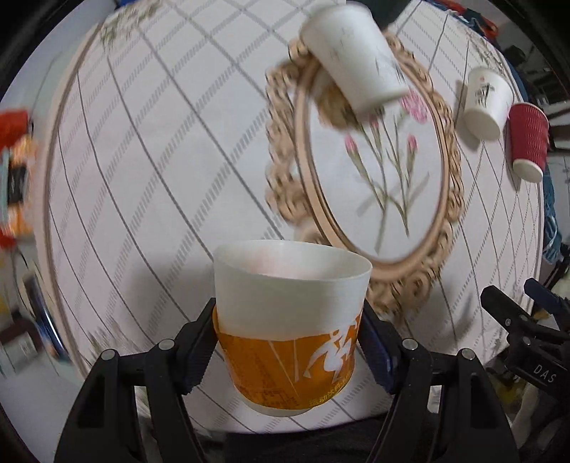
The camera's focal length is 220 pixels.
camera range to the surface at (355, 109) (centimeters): 17.6
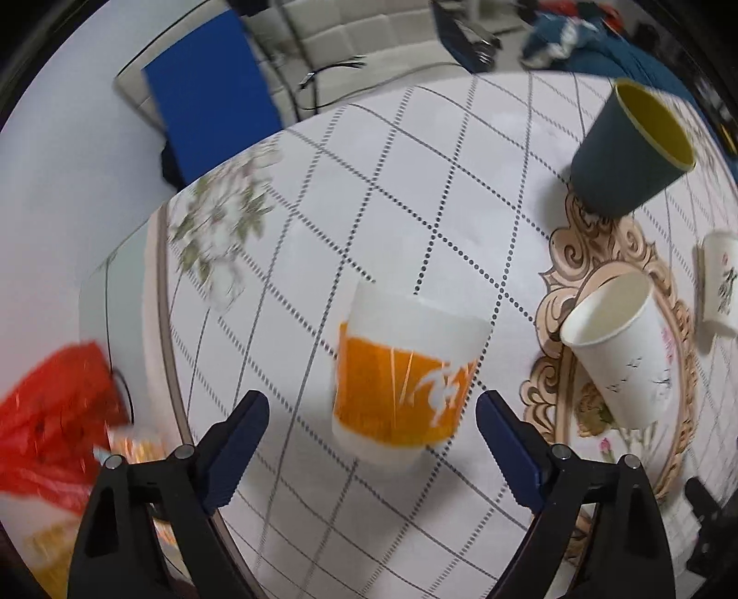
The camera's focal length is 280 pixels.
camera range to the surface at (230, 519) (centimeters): 22.1
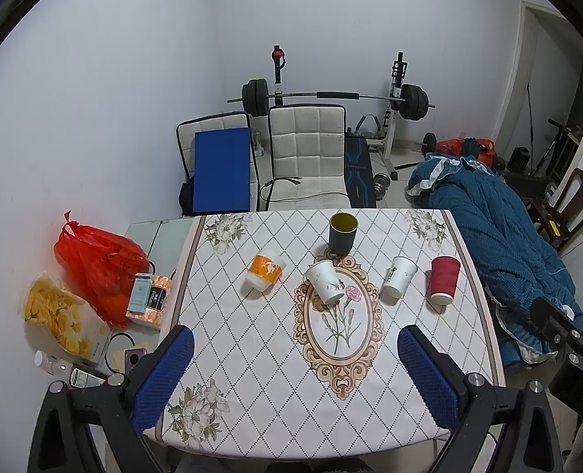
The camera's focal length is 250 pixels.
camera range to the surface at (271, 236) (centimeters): 74.1
